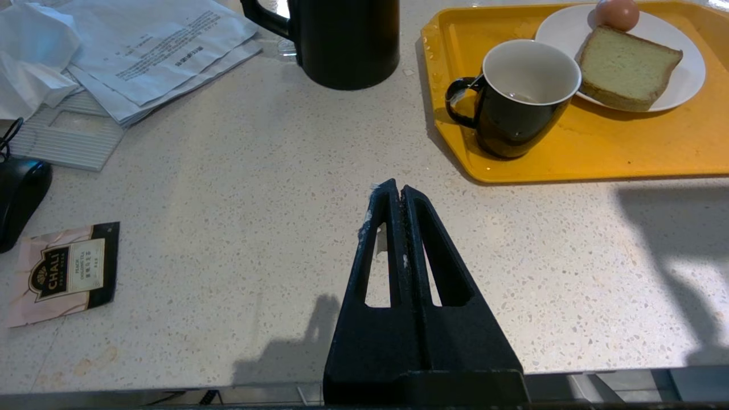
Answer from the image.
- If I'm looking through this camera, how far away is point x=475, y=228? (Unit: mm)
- 375 millimeters.
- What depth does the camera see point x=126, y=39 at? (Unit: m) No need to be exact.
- 0.52 meters.
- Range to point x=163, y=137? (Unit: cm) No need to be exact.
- 44 centimeters.
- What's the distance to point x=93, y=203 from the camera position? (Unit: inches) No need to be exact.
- 16 inches.
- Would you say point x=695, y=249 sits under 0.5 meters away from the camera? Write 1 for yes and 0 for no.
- 1
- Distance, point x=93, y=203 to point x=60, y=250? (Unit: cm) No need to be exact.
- 6 centimeters.
